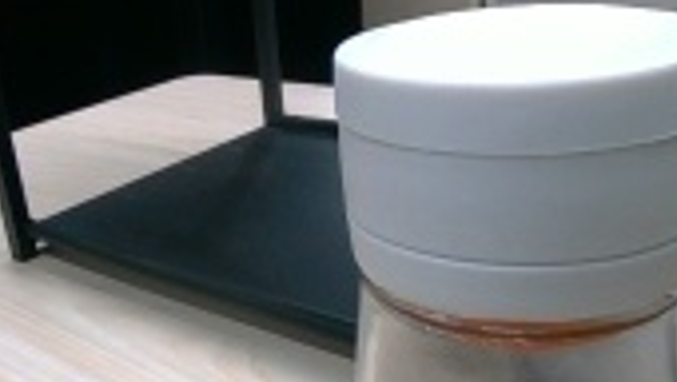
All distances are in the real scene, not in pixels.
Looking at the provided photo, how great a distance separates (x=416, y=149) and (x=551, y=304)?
1.08 inches

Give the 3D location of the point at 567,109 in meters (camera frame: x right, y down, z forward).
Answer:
(0.026, -0.010, 0.107)

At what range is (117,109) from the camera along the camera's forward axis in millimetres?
626

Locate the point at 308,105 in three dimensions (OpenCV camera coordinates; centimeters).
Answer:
(-2.3, -5.9, 60.6)

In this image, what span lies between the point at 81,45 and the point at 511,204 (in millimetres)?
1563

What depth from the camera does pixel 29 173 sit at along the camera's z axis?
0.49m

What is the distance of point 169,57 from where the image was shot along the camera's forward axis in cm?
162.8

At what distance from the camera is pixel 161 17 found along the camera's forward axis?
1.59 meters

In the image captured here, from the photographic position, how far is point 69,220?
0.40m

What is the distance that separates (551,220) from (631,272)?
0.01m

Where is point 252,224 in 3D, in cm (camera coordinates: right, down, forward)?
(-3.9, 1.5, 38.5)

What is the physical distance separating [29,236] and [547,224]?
0.31 m

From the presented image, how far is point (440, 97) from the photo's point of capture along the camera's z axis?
0.11 meters

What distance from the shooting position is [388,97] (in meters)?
0.12

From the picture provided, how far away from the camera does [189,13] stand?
1595 millimetres

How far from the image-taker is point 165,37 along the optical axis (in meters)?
1.61
